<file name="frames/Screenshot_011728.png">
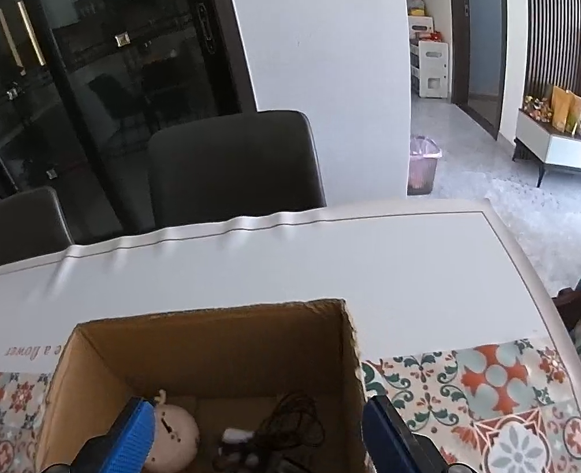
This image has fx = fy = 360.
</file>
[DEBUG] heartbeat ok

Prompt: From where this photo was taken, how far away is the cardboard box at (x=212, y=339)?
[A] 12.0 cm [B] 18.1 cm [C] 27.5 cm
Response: C

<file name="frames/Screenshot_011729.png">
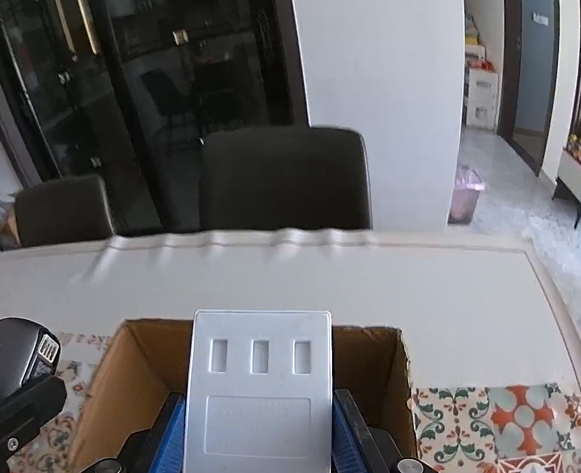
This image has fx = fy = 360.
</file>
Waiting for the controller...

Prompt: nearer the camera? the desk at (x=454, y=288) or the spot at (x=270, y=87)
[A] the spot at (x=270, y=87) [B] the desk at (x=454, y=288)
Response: B

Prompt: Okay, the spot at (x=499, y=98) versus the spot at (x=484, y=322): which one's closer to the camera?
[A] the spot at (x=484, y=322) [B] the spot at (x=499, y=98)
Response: A

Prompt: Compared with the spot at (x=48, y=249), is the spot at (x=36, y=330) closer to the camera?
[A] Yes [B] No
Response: A

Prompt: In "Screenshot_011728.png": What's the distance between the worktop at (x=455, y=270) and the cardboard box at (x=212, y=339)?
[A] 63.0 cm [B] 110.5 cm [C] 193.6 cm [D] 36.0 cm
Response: D

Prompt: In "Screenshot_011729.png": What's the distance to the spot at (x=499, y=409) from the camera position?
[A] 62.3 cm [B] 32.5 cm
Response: B

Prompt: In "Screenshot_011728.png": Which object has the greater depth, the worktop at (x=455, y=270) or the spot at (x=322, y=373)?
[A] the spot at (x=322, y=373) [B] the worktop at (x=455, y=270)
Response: B

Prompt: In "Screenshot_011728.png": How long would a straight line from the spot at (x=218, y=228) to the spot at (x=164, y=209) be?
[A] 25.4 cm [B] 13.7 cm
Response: A

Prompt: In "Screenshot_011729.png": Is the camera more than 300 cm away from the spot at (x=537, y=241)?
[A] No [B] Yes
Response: A

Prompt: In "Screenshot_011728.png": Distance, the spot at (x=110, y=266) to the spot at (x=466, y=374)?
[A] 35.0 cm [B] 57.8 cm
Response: B

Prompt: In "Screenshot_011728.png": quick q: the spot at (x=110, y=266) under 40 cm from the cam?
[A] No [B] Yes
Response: A

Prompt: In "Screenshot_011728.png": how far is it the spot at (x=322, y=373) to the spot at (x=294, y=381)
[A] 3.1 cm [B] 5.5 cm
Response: A

